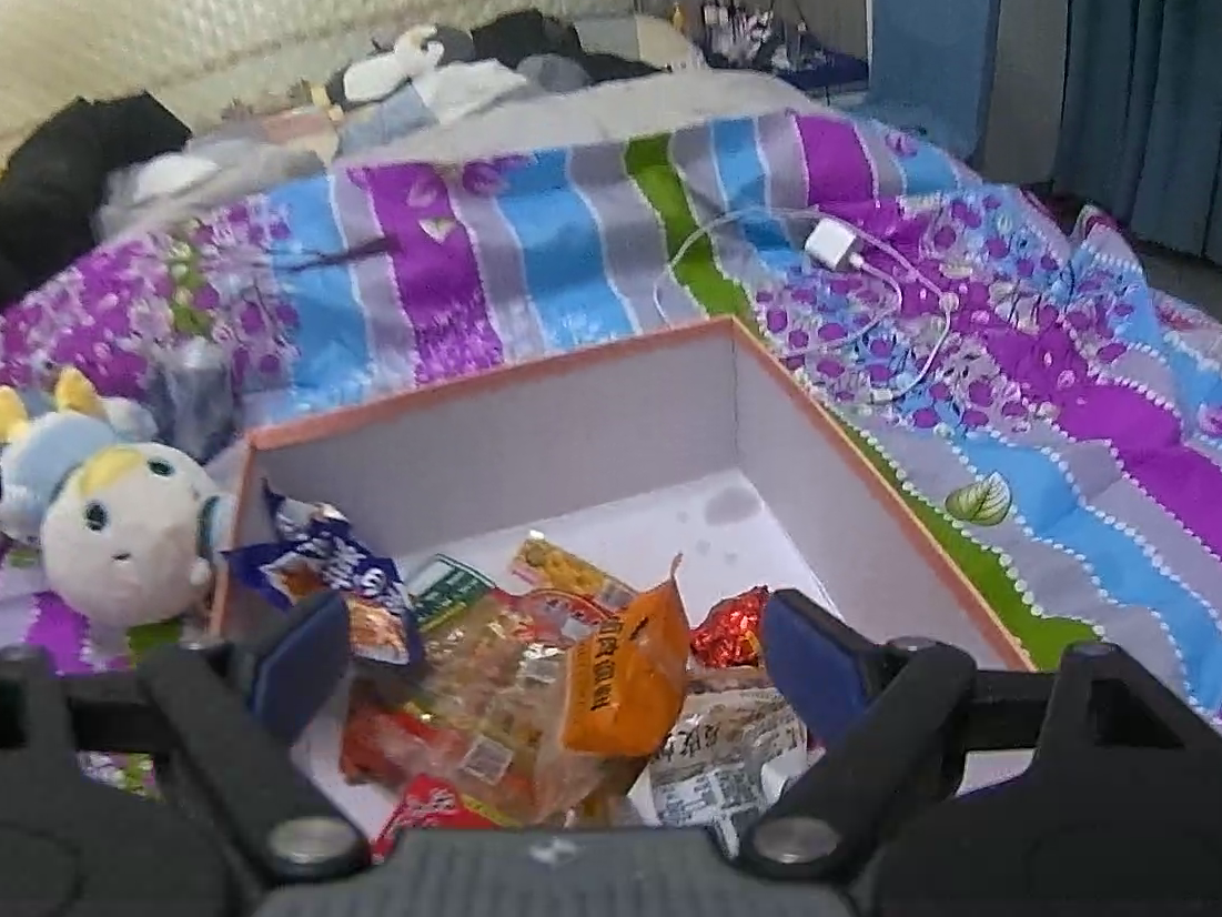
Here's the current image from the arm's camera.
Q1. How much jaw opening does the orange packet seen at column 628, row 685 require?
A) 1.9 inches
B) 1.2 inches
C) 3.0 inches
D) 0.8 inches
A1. A

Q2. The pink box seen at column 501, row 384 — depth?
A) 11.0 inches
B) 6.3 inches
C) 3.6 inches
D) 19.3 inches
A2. D

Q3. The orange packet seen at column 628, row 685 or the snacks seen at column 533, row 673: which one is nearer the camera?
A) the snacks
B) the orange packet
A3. B

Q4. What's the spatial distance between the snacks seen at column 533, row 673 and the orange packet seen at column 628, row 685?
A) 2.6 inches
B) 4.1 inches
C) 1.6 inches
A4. B

